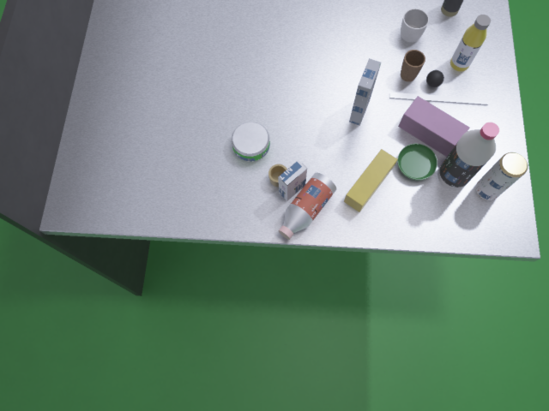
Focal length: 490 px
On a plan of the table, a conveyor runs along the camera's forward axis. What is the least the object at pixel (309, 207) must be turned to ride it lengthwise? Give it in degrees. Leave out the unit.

40

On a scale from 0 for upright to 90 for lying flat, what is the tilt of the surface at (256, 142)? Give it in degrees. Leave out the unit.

90

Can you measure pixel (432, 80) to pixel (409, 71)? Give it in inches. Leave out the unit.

2

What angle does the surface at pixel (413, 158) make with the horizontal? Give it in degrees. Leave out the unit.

0

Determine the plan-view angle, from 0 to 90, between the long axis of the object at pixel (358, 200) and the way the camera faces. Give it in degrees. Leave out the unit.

41

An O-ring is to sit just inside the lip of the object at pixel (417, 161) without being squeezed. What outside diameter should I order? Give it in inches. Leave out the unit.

3

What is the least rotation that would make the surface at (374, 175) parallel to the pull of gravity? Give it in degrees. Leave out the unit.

90

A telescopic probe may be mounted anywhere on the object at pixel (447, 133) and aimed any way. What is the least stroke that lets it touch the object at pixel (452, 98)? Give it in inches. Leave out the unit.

1

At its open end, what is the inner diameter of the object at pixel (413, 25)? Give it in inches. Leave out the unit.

2

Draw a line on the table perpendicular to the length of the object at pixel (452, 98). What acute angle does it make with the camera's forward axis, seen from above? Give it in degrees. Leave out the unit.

5

